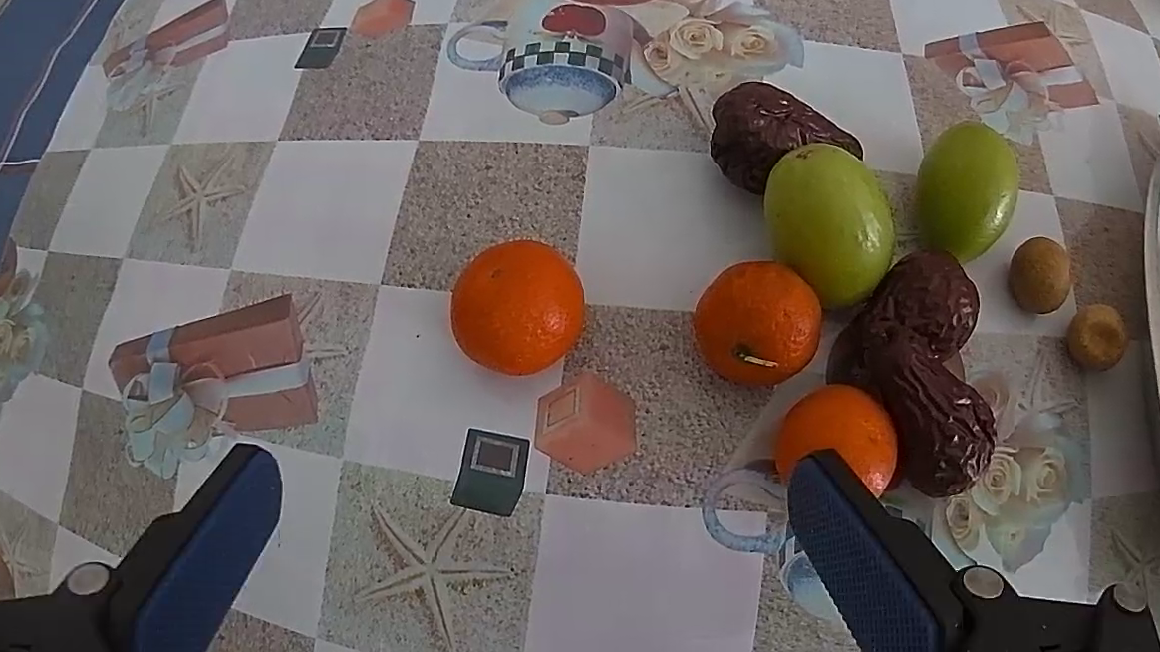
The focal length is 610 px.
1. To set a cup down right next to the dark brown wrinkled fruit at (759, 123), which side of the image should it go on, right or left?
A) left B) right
B) right
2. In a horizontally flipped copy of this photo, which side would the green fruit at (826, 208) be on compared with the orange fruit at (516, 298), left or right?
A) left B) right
A) left
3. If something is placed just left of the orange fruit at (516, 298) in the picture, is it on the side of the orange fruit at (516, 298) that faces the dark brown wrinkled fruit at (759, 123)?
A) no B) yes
A) no
